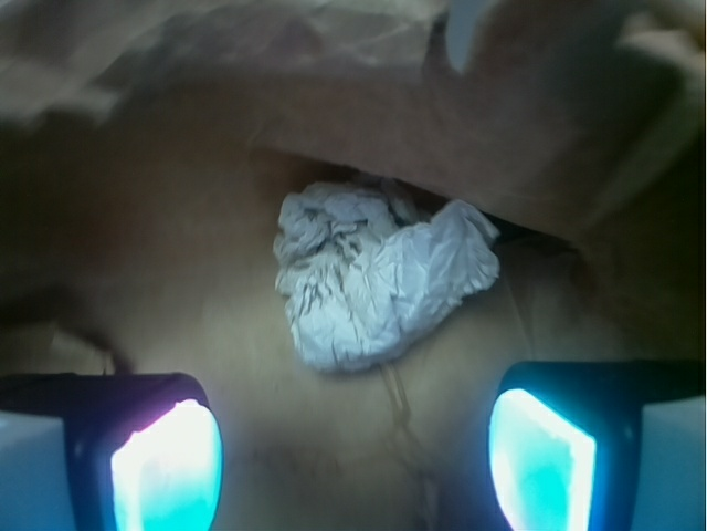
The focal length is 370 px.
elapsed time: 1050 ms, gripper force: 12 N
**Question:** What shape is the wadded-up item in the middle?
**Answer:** It is an irregular, lumpy wad with a wrinkled surface.

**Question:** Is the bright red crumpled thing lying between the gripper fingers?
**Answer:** The crumpled thing is white or pale grey, not bright red.

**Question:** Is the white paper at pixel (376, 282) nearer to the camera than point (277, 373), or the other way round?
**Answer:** the white paper at pixel (376, 282)

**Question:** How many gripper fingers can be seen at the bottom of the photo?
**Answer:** Two gripper fingers.

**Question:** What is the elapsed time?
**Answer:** The elapsed time is 1050 ms.

